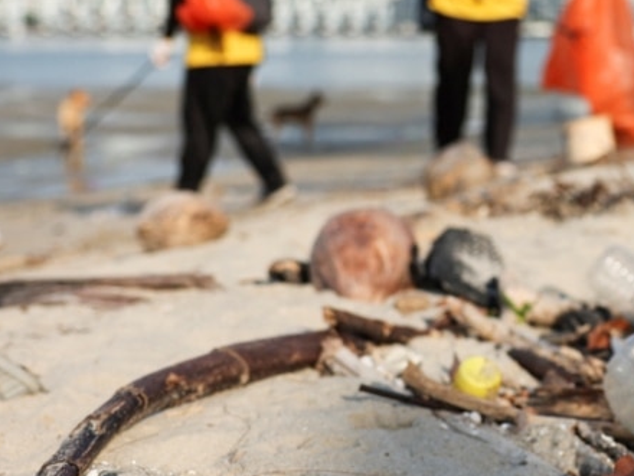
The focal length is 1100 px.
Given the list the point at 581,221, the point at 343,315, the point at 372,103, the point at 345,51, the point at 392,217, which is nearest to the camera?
the point at 343,315

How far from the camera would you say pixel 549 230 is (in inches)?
182

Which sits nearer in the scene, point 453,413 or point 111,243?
point 453,413

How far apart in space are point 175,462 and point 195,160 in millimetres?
3925

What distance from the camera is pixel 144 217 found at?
16.7ft

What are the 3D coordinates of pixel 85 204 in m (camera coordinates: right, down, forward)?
(-1.55, -0.23, 7.73)

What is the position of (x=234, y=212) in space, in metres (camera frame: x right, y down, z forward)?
(-0.47, -0.15, 6.49)

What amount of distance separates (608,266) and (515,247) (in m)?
0.85

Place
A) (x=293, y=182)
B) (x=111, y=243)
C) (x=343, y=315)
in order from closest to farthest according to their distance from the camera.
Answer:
(x=343, y=315)
(x=111, y=243)
(x=293, y=182)

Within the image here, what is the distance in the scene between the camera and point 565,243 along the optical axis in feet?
14.3

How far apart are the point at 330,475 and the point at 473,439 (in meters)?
0.36

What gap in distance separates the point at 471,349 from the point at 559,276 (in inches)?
37.1

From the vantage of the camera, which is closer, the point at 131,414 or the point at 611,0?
the point at 131,414

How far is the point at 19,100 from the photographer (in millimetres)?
18802

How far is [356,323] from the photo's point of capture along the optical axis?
10.1 ft

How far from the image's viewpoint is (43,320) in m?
3.50

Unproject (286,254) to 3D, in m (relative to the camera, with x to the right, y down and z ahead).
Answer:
(-0.12, 0.06, 4.37)

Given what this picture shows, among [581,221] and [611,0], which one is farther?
[611,0]

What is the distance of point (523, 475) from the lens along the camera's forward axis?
224 centimetres

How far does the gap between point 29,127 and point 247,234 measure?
9.58 metres

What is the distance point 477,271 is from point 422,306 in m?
0.23

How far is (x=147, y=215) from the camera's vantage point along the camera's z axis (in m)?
5.05

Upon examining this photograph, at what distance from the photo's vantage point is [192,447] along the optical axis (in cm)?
237
